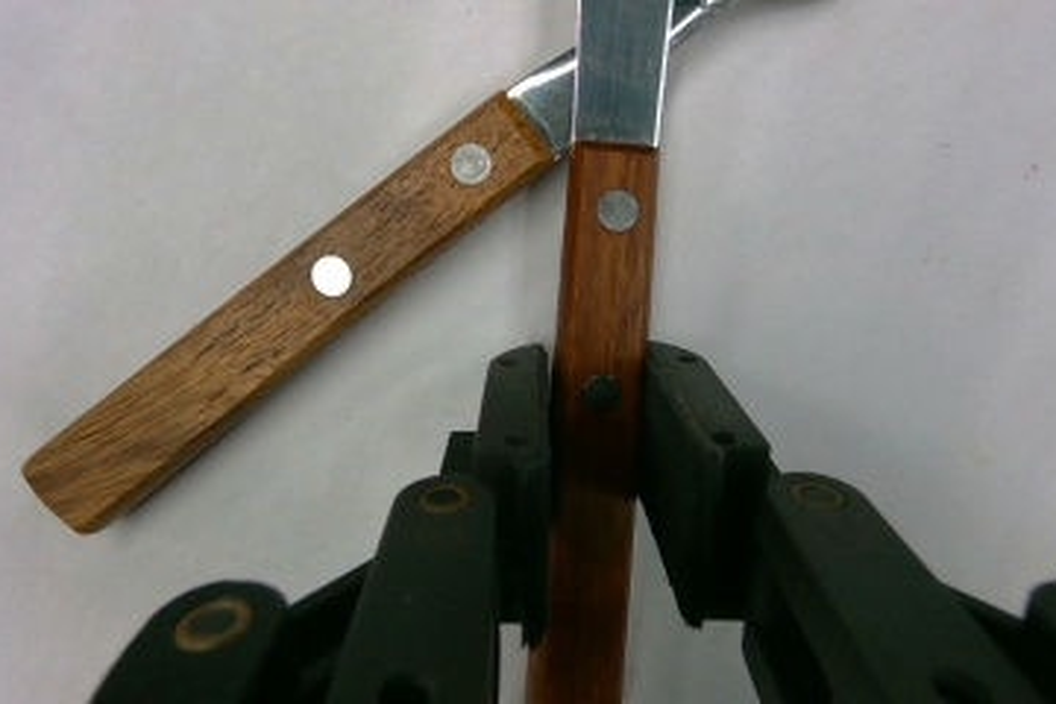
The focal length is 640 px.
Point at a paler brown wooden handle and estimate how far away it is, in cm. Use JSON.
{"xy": [283, 309], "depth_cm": 10.0}
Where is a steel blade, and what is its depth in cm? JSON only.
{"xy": [623, 68], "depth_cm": 8.6}
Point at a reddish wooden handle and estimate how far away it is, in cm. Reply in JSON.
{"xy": [599, 353], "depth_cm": 8.8}
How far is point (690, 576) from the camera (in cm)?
7.1
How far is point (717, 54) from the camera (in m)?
0.104
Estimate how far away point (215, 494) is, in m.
0.111
